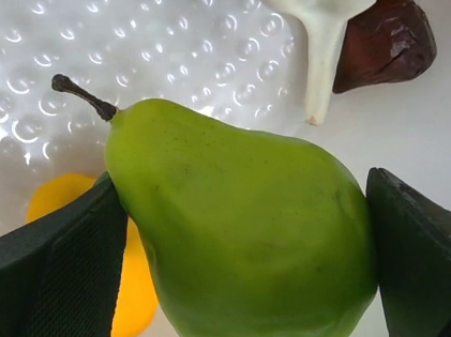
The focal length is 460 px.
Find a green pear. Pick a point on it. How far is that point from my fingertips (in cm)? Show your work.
Where the fingertips would meet: at (253, 180), depth ≈ 14.9 cm
Green pear: at (243, 202), depth ≈ 12.0 cm
Ahead = object depth - fingertip depth = 12.0 - 14.9 = -2.9 cm
Right of the fingertips ≈ -0.2 cm
Down from the fingertips ≈ 0.2 cm
Straight-line distance = sqrt(ahead^2 + right^2 + down^2) = sqrt((-2.9)^2 + (-0.2)^2 + 0.2^2) = 2.9 cm
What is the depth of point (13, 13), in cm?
22.0
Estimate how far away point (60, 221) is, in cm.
9.9
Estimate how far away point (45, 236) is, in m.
0.090
